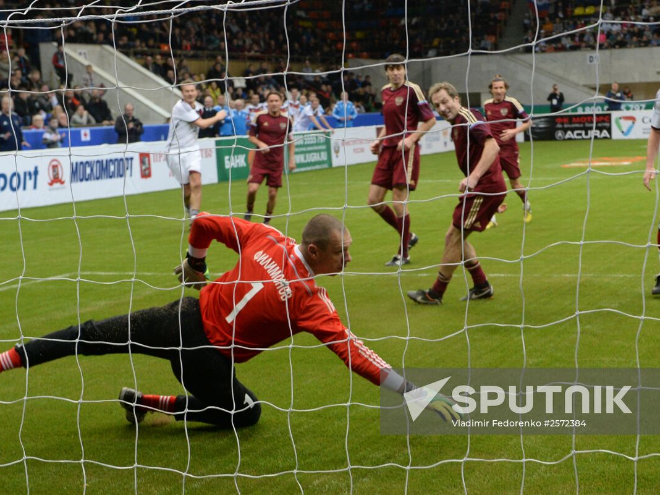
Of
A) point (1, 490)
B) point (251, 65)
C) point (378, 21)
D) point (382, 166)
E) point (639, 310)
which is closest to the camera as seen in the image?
point (1, 490)

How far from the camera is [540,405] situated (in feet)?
15.0

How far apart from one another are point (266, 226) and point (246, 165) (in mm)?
17129

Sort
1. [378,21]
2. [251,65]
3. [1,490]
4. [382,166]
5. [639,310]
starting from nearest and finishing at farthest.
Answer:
1. [1,490]
2. [639,310]
3. [382,166]
4. [251,65]
5. [378,21]

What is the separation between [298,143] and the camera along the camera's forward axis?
21.4m

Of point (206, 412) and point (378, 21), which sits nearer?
point (206, 412)

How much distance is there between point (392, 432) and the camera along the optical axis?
14.8ft

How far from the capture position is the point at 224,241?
14.4 feet

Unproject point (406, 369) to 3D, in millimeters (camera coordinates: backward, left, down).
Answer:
(-5428, -482, 767)

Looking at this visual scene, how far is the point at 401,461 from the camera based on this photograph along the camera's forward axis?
4122mm

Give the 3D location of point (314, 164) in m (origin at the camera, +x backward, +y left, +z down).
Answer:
(-22.75, 0.41, -2.17)

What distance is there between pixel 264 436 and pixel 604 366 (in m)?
2.14

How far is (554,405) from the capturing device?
15.1 feet

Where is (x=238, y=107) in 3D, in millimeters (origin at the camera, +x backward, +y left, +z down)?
(-21869, 2290, -3511)

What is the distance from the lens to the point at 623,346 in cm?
560

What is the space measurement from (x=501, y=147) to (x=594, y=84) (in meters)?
26.8

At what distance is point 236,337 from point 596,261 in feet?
17.7

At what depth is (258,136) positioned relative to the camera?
1329cm

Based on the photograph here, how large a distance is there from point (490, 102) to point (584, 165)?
26.9 feet

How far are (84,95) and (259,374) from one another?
61.2 feet

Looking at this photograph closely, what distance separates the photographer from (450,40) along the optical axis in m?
36.7

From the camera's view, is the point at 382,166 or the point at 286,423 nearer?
the point at 286,423

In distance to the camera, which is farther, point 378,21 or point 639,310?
point 378,21
